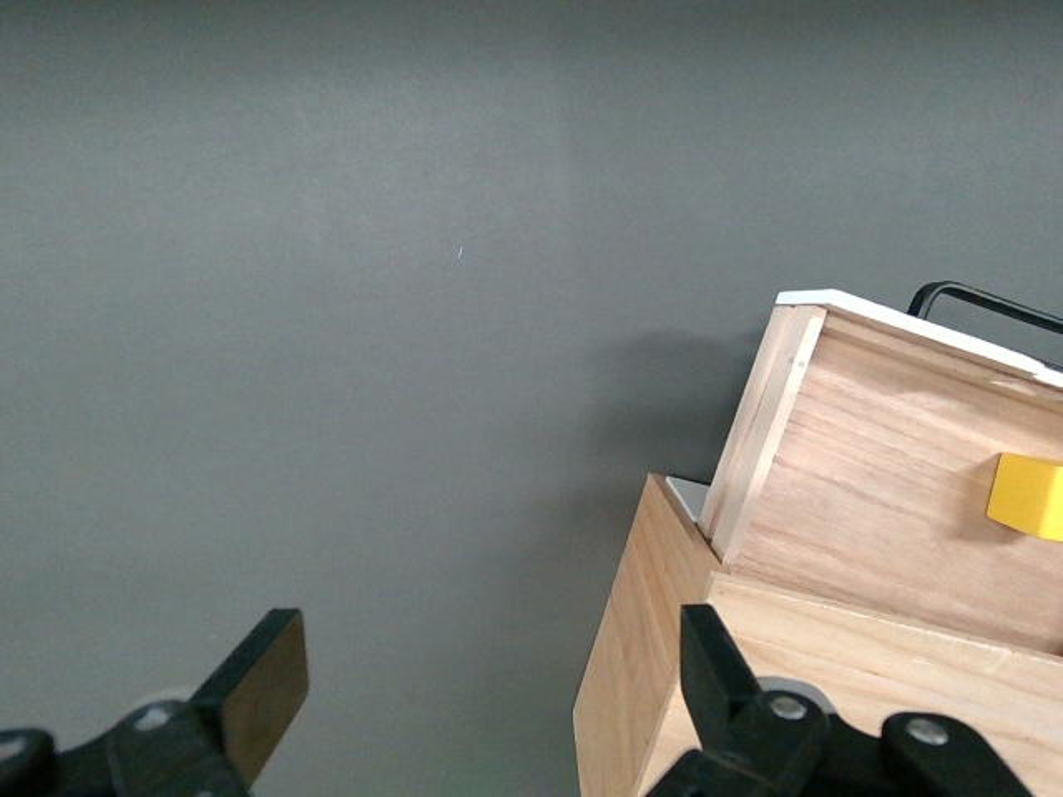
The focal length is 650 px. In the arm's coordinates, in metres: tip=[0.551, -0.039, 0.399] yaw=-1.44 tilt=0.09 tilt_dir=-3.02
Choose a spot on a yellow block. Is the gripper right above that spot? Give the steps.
Yellow block: at (1027, 485)
Where the gripper would land: (525, 394)
Offset right in the image ≈ 0.350 m
Offset up in the image ≈ -0.048 m
Image right, in the arm's axes = (cos(yaw), sin(yaw)) = (cos(-1.44), sin(-1.44)) = (0.130, -0.991)
Image up, in the arm's axes = (-sin(yaw), cos(yaw)) = (0.991, 0.130)
Move = offset right * image right + offset up * image up = 0.350 * (0.130, -0.991) + (-0.048) * (0.991, 0.130) = (-0.002, -0.353) m
Target = tip + move = (0.551, -0.039) + (-0.002, -0.353) = (0.549, -0.392) m
Distance to move = sqrt((-0.002)^2 + (-0.353)^2) = 0.353 m
Lined up (within 0.02 m)? 0.353 >= 0.02, so no
